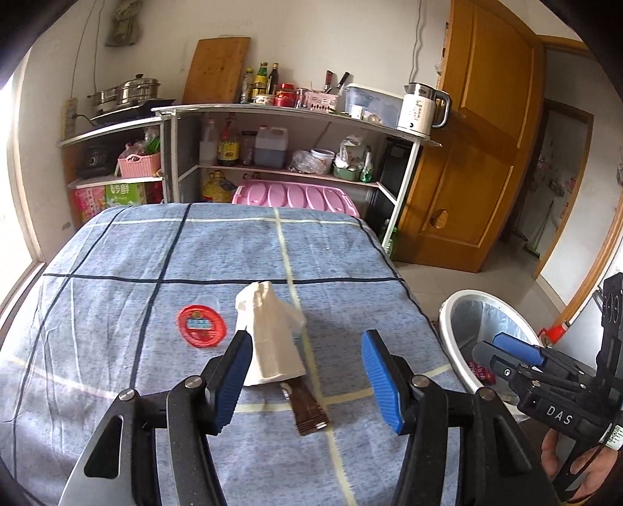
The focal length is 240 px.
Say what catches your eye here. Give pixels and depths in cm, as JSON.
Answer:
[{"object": "blue checked cloth", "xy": [117, 249], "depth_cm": 28.6}, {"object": "round red plastic lid", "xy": [203, 325], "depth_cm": 19.5}, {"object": "crumpled white paper tissue", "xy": [269, 335], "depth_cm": 17.7}]

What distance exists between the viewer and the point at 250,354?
110 millimetres

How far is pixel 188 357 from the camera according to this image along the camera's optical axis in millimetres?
192

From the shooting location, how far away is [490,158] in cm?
92.8

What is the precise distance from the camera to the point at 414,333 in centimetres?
25.3

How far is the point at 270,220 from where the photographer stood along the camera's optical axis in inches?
15.98

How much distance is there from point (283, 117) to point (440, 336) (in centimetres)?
124.4

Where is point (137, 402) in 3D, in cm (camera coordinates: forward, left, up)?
(5.8, 6.0, -4.5)

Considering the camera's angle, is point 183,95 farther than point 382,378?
Yes

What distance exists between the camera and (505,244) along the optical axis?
2.154 meters

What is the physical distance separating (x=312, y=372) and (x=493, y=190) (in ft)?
4.957

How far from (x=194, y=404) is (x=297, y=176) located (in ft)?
4.163

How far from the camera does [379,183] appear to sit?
1223 millimetres

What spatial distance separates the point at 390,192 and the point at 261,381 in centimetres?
120.7

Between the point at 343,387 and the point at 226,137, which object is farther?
the point at 226,137

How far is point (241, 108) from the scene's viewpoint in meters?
0.728

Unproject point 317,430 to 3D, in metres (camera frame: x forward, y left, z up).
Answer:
(0.161, -0.007, -0.126)

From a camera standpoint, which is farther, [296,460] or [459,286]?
[459,286]
